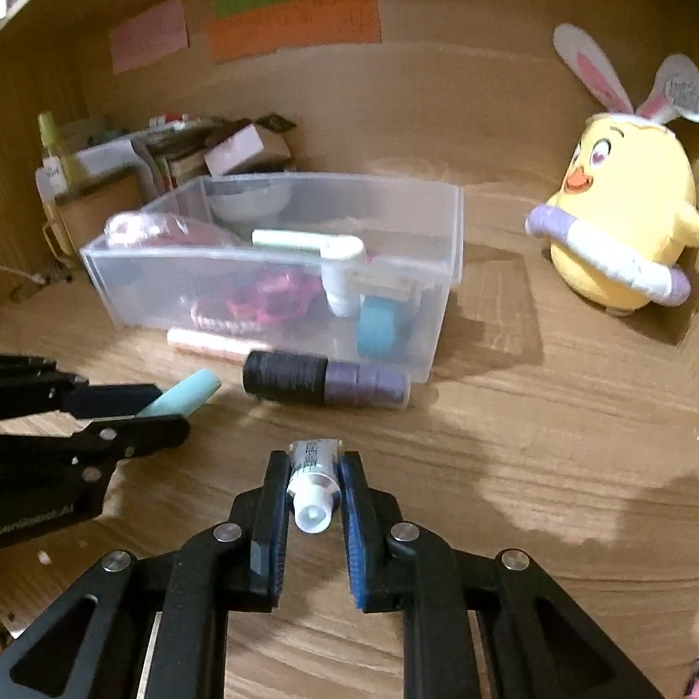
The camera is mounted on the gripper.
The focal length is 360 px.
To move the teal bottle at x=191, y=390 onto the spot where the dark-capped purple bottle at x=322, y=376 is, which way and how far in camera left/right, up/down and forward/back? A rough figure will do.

right by 0.07 m, up by 0.01 m and back by 0.00 m

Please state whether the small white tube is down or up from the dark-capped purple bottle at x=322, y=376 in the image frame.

down

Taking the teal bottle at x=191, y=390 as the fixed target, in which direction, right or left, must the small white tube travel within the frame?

left

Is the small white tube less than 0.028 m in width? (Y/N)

Y

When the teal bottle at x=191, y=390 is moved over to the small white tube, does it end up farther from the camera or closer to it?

closer

